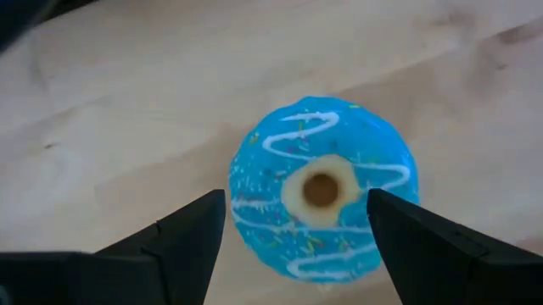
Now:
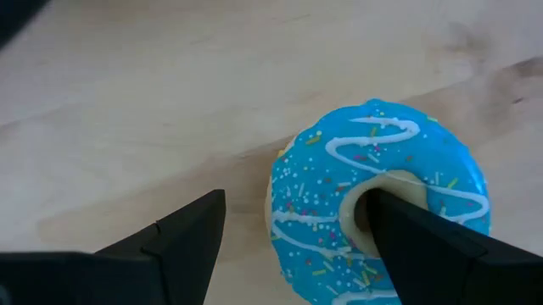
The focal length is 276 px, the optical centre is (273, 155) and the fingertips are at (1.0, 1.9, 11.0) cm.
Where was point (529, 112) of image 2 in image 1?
[512, 77]
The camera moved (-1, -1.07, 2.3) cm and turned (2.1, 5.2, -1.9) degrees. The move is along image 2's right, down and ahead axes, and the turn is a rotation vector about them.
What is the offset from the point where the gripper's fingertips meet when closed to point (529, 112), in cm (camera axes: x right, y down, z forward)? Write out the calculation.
Match in image 1: (512, 77)
Lens distortion: small
Corrected for the turn = (512, 77) rotated by (-2.1, -5.2, 1.9) degrees = (472, 100)
Disparity in x = 472 - 529 = -57 px
Pixels from centre = 472 - 273 = 199 px
Depth = (focal length * move right - pixels from centre * move ahead) / disparity = (276 * (-1) - 199 * 2.3) / (-57) = (-276 - 457.7) / (-57) = -733.7 / (-57) = 12.9 cm
Right of the camera = (x - centre x) * depth / focal length = (529 - 273) * 12.9 / 276 = 12.0 cm
Down from the camera = (y - centre y) * depth / focal length = (112 - 155) * 12.9 / 276 = -2.0 cm
Offset = (right, down, depth) - fingertips = (12.0, -2.0, 12.9) - (1.0, 1.9, 11.0) = (11.0, -3.9, 1.9) cm
If I closed now, would that point be between the fingertips? no
